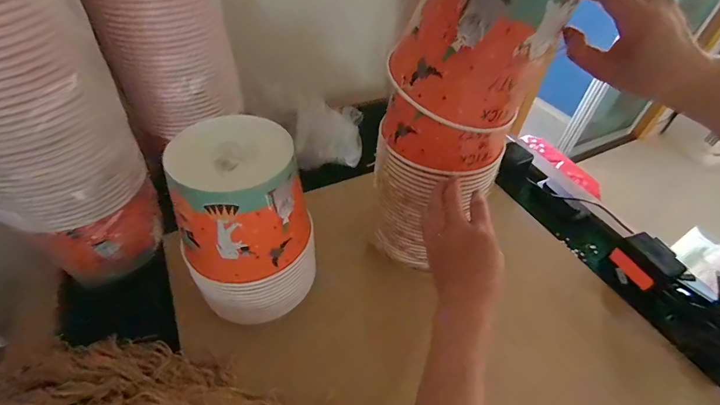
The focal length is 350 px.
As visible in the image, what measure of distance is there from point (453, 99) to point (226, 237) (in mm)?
270

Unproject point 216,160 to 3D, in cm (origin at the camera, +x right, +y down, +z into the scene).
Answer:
(-14.9, -4.4, 36.6)

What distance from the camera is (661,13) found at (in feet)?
0.909

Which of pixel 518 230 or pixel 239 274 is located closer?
pixel 239 274

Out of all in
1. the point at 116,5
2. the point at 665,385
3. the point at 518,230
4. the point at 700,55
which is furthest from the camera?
the point at 518,230

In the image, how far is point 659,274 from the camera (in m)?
0.519

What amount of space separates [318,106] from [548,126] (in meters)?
1.759

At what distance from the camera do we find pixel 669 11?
0.275m

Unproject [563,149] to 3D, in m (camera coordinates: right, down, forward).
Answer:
(1.157, -0.303, 2.039)

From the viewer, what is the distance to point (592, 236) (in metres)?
0.615

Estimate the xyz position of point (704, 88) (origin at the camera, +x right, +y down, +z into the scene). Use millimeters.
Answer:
(285, -94, 298)

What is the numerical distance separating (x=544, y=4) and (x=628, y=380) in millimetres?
474

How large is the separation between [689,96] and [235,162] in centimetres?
41.6

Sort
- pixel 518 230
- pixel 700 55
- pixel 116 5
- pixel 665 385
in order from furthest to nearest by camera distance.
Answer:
1. pixel 518 230
2. pixel 665 385
3. pixel 116 5
4. pixel 700 55

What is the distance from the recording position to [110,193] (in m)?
0.424

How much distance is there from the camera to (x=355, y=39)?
2.694ft

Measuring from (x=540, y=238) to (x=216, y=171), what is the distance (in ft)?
1.744

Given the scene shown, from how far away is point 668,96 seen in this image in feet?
1.019

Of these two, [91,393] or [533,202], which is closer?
[91,393]

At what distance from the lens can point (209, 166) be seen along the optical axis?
35.8 centimetres

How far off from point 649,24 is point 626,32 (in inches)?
0.60

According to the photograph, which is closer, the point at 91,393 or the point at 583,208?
the point at 91,393

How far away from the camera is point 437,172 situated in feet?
1.377
